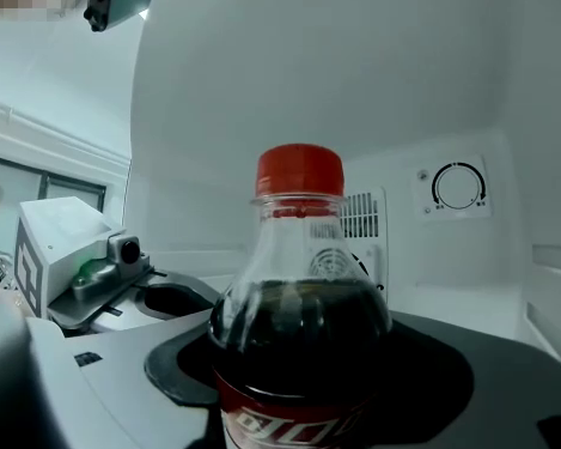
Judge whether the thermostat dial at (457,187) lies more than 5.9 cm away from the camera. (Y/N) Y
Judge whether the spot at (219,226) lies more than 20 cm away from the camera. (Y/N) Y
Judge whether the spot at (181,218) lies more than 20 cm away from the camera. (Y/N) Y
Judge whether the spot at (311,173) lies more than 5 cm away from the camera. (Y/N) Y
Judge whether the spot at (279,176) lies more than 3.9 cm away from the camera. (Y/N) Y
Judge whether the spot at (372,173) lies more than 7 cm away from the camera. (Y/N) Y
